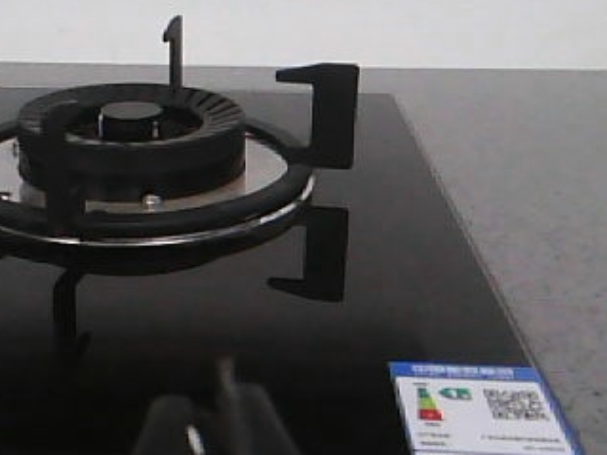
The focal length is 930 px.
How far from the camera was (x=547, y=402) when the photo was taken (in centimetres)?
28.8

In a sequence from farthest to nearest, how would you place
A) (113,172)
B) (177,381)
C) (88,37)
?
1. (88,37)
2. (113,172)
3. (177,381)

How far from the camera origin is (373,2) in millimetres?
700

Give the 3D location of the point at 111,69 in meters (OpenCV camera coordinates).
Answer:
(-0.143, -0.118, 0.685)

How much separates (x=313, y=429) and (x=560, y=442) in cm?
6.7

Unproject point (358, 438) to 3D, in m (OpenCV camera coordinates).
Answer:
(0.015, 0.059, 0.266)

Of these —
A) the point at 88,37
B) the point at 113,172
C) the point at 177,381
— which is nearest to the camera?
the point at 177,381

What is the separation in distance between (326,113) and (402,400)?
0.581 feet

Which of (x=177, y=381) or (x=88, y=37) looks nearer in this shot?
(x=177, y=381)

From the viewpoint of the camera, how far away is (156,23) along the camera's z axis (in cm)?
69.6

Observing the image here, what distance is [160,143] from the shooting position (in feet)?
1.32

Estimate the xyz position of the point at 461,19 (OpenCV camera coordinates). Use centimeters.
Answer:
(11.6, -15.4, 71.1)

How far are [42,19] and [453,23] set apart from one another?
307 millimetres

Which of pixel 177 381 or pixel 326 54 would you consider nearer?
pixel 177 381

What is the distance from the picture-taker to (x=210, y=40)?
0.70 meters

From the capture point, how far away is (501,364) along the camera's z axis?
1.005 feet

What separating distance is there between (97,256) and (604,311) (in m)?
0.19

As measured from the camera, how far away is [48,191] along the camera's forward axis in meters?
0.38

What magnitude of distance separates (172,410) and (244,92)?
0.52m

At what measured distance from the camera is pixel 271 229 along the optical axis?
39.7 cm

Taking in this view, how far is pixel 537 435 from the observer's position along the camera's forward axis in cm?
27.2

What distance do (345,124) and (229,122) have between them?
2.09 inches

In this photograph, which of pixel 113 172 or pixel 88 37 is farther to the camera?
pixel 88 37
